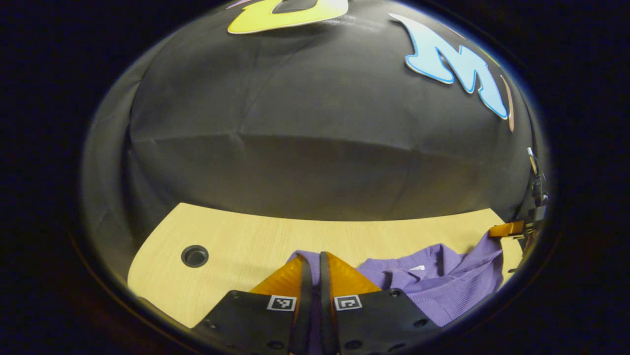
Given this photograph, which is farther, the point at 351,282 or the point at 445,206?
the point at 445,206

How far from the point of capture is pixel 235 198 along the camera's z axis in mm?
328

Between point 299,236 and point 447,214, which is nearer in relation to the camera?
point 299,236

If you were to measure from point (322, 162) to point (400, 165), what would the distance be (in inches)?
6.13

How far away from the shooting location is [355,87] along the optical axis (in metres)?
0.22

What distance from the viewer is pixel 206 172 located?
305 mm

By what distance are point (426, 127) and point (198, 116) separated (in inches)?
19.08

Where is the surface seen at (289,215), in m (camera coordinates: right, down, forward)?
(-0.058, 0.089, 0.342)

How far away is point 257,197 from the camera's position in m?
0.32

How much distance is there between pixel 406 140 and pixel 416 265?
271 millimetres

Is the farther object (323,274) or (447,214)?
(447,214)

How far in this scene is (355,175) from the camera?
0.29m

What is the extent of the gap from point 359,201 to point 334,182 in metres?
0.07

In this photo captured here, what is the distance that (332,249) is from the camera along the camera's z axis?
25.3 cm

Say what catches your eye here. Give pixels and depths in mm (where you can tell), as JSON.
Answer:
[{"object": "black cloth wall", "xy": [315, 147], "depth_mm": 269}, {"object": "light wooden table", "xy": [236, 246], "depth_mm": 228}, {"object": "purple knit garment", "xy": [433, 286]}]

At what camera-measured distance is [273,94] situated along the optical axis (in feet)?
0.77

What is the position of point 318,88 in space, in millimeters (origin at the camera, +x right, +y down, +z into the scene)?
(5, -178, 225)

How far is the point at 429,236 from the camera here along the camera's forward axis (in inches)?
11.25
